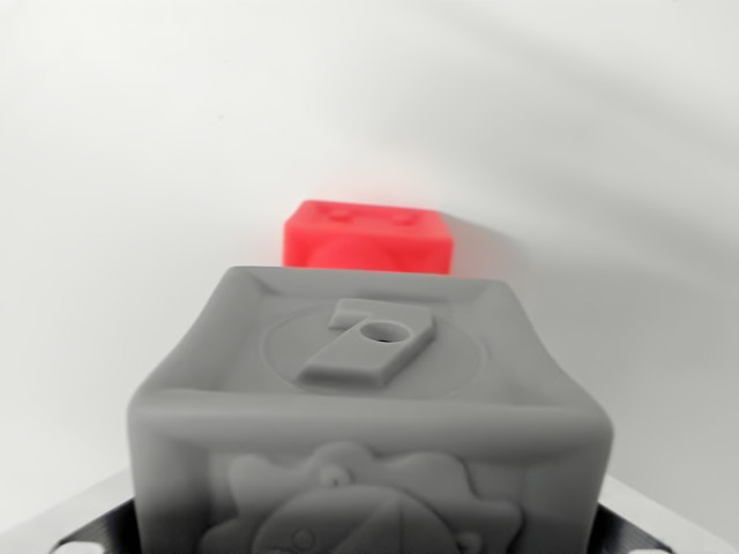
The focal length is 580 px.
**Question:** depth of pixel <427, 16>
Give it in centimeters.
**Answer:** roughly 21.3 cm

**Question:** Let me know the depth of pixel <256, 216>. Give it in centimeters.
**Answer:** roughly 23.3 cm

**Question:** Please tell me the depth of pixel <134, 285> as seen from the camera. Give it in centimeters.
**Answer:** roughly 24.0 cm

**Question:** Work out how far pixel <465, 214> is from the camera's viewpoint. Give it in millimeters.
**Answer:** roughly 233 mm

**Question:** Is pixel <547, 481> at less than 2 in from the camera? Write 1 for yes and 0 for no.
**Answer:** 0

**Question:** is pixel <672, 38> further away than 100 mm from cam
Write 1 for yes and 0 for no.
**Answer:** 1

